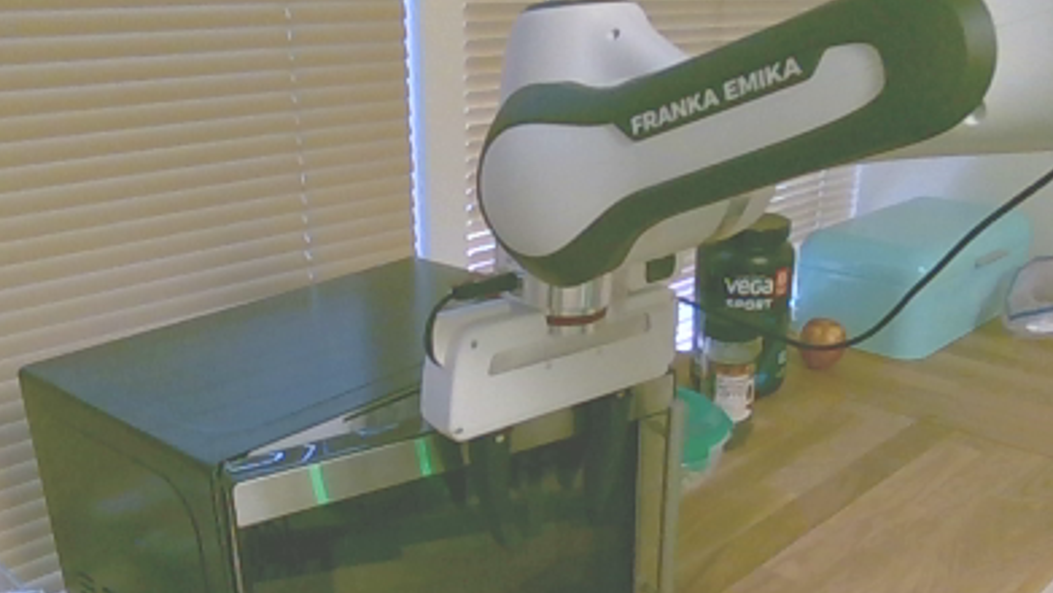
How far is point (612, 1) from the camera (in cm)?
60.7
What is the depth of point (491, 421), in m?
0.69
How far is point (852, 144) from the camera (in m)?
0.43
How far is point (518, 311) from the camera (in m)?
0.67
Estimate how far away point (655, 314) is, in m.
0.75
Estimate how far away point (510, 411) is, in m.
0.69
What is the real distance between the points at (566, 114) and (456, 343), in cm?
18.3
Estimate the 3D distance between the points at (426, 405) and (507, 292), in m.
0.09
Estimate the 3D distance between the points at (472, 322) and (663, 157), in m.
0.20
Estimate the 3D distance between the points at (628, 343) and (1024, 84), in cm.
36.0
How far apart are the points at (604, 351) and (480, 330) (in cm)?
11.1
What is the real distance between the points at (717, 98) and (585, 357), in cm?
28.1
